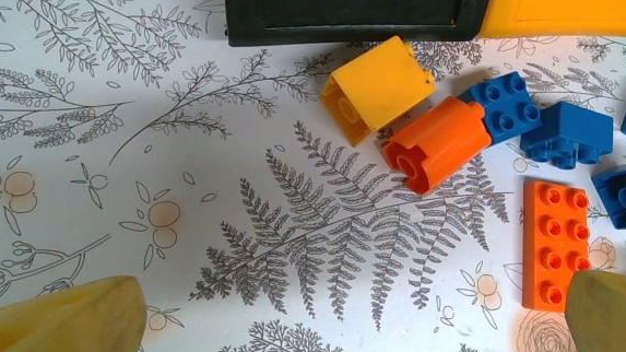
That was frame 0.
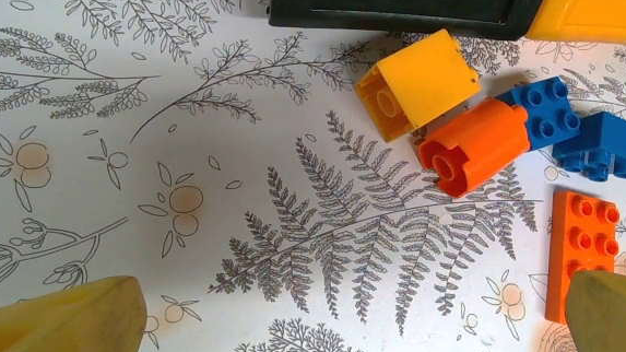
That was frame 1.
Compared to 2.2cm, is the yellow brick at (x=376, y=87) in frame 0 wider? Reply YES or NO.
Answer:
YES
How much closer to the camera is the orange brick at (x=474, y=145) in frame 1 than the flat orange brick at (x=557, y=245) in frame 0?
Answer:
3.4cm
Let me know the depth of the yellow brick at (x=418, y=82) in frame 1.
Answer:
Approximately 17.6cm
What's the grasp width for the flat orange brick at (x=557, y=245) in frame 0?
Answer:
Approximately 3.4cm
